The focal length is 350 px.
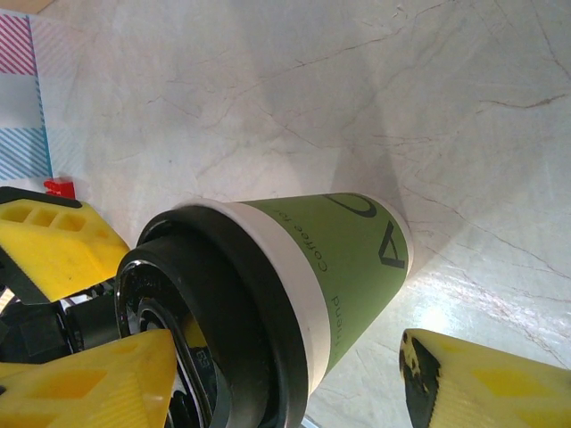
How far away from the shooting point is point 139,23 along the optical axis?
0.324 metres

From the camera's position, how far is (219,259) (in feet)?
0.325

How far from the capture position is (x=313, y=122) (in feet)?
0.704

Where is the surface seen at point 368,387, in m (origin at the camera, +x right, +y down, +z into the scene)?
(0.056, 0.111, 0.224)

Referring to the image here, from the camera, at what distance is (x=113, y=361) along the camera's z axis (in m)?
0.072

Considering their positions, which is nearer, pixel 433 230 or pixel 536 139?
pixel 536 139

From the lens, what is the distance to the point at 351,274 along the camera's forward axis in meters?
0.125

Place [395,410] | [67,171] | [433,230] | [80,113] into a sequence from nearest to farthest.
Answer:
[433,230], [395,410], [80,113], [67,171]

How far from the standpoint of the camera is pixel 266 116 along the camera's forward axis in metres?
0.239

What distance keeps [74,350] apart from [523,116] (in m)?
0.471

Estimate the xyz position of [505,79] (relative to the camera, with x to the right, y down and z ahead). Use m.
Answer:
(0.094, -0.057, 0.145)

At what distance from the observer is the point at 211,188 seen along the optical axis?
296 millimetres

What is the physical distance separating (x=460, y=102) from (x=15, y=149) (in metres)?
0.701

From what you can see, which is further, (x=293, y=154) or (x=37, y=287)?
(x=293, y=154)

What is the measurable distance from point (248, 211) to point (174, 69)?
0.775 ft

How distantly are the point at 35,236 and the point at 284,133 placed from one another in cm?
15.0

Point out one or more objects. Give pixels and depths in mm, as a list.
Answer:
- worktop (267, 88): 234 mm
- takeout coffee (348, 259): 127 mm

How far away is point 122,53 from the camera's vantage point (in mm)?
354
